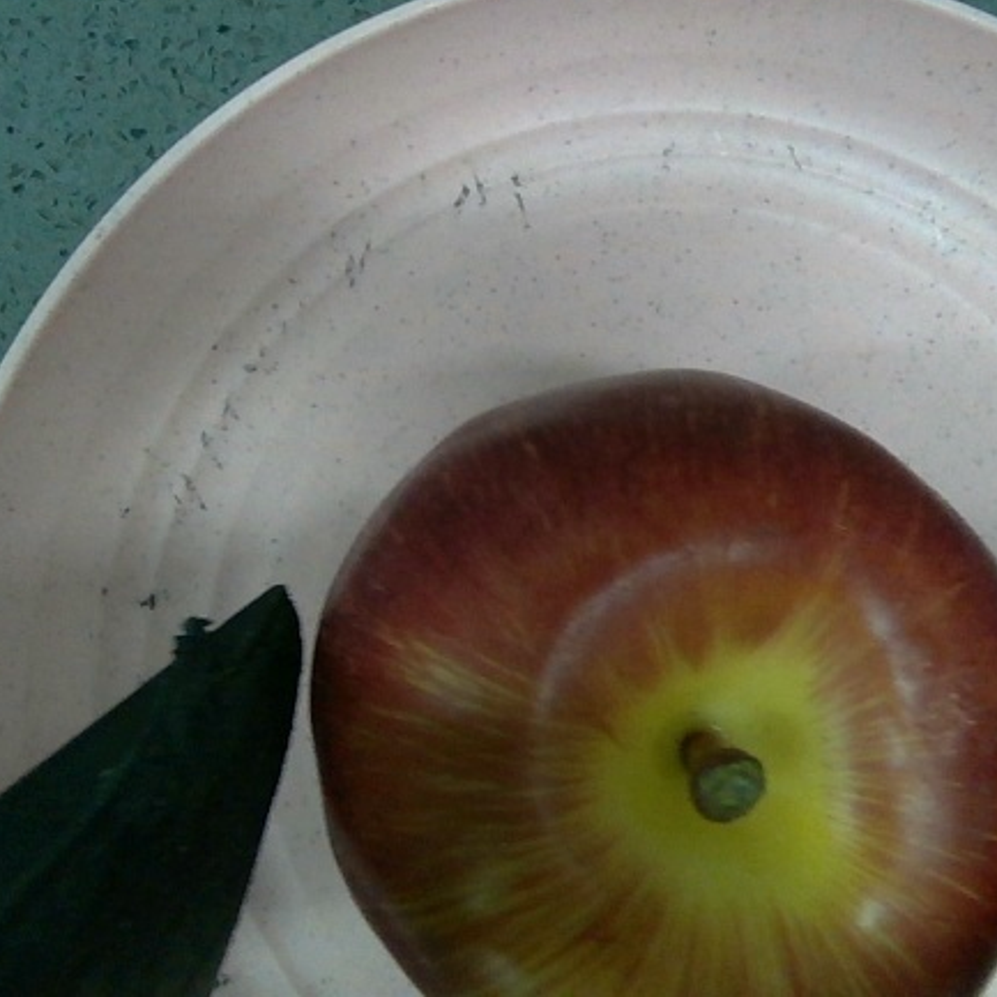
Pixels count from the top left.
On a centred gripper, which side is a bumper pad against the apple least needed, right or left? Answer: left
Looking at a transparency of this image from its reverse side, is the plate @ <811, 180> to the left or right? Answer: left
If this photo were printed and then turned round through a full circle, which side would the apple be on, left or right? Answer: right
